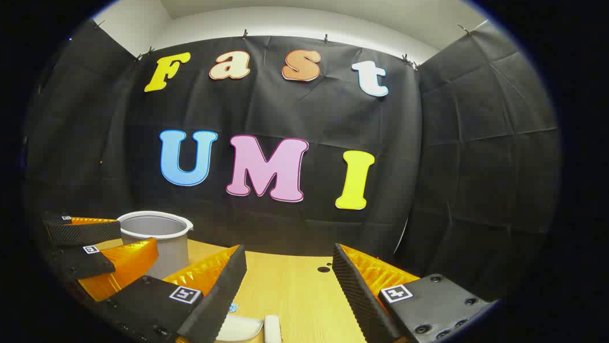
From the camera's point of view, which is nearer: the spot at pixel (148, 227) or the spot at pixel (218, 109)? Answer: the spot at pixel (148, 227)
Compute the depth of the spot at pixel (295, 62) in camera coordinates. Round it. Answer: 32in
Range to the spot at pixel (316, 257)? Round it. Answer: 33in
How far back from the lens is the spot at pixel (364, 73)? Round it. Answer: 34in
